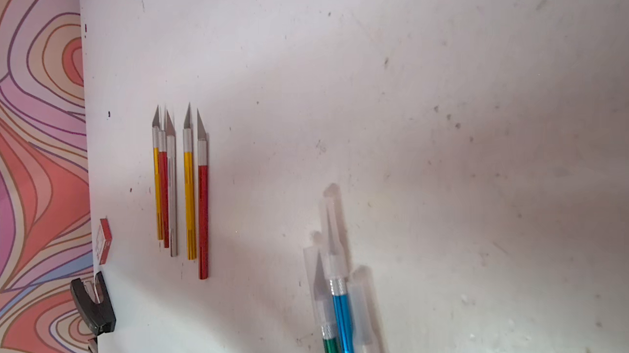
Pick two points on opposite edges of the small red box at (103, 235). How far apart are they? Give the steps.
Actual size ≈ 7.5 cm
Edges: (98, 265), (107, 219)
Apparent size = √((107 − 98)² + (265 − 219)²) = 47 px
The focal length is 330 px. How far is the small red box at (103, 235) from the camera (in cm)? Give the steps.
Distance from the camera = focal length × actual size / apparent size = 330 × 7.5 / 47 = 52.7 cm
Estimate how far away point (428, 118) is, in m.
0.14
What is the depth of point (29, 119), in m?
0.61
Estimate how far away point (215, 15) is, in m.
0.27
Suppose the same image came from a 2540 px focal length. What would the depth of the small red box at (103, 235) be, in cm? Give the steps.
Distance from the camera = focal length × actual size / apparent size = 2540 × 7.5 / 47 = 405.3 cm
